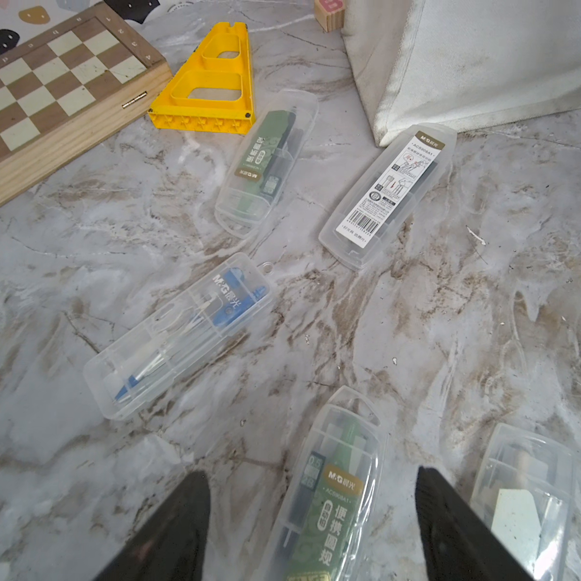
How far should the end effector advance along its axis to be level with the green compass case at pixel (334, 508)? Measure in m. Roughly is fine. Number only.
0.05
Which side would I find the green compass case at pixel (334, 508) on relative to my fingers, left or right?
right
